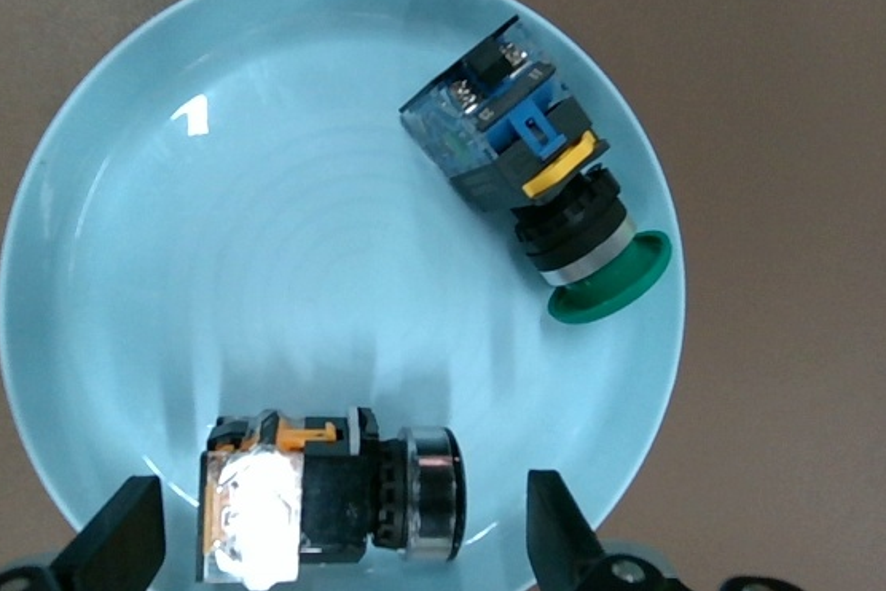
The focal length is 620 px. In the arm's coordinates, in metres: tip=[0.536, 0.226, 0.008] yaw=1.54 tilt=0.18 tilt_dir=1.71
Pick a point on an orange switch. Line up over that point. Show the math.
Orange switch: at (329, 494)
Going straight down, the gripper lands at: (348, 487)
Gap right in the picture ≈ -0.006 m
Gap up in the picture ≈ 0.004 m
Picture right, in the arm's axes = (cos(yaw), sin(yaw)) = (cos(1.54), sin(1.54)) = (0.031, 1.000)
Picture up, in the arm's axes = (-sin(yaw), cos(yaw)) = (-1.000, 0.031)
Move = gap right × picture right + gap up × picture up = -0.006 × (0.031, 1.000) + 0.004 × (-1.000, 0.031) = (-0.004, -0.006) m
Target = tip + move = (0.536, 0.226) + (-0.004, -0.006) = (0.532, 0.220) m
Distance to move = √((-0.004)² + (-0.006)²) = 0.007 m
Lined up before the move (within 0.02 m)? 0.007 < 0.02, so yes
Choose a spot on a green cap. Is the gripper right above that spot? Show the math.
Green cap: at (614, 282)
Going straight down, the gripper lands at: (348, 487)
Gap right in the picture ≈ 0.073 m
Gap up in the picture ≈ 0.052 m
Picture right, in the arm's axes = (cos(yaw), sin(yaw)) = (cos(1.54), sin(1.54)) = (0.031, 1.000)
Picture up, in the arm's axes = (-sin(yaw), cos(yaw)) = (-1.000, 0.031)
Move = gap right × picture right + gap up × picture up = 0.073 × (0.031, 1.000) + 0.052 × (-1.000, 0.031) = (-0.050, 0.075) m
Target = tip + move = (0.536, 0.226) + (-0.050, 0.075) = (0.486, 0.301) m
Distance to move = √((-0.050)² + 0.075²) = 0.090 m
Lined up (within 0.02 m)? 0.090 ≥ 0.02, so no
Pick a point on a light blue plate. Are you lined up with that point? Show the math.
Light blue plate: at (271, 263)
Going straight down, the gripper lands at: (348, 487)
Gap right in the picture ≈ -0.018 m
Gap up in the picture ≈ 0.058 m
Picture right, in the arm's axes = (cos(yaw), sin(yaw)) = (cos(1.54), sin(1.54)) = (0.031, 1.000)
Picture up, in the arm's axes = (-sin(yaw), cos(yaw)) = (-1.000, 0.031)
Move = gap right × picture right + gap up × picture up = -0.018 × (0.031, 1.000) + 0.058 × (-1.000, 0.031) = (-0.059, -0.016) m
Target = tip + move = (0.536, 0.226) + (-0.059, -0.016) = (0.477, 0.210) m
Distance to move = √((-0.059)² + (-0.016)²) = 0.061 m
Lined up (within 0.02 m)? 0.061 ≥ 0.02, so no
